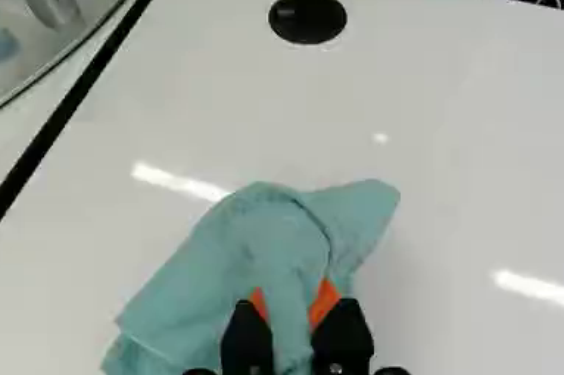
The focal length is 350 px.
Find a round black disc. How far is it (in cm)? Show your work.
Position in the image: (308, 18)
Opposite edges: (268, 18), (346, 18)
Apparent span = 346 - 268 = 78 px
Real span ≈ 8.9 cm
Distance from the camera = focal length × real span / apparent span = 350 × 8.9 / 78 = 39.9 cm
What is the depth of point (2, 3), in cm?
48.7
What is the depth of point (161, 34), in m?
0.39
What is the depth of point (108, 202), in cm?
31.0
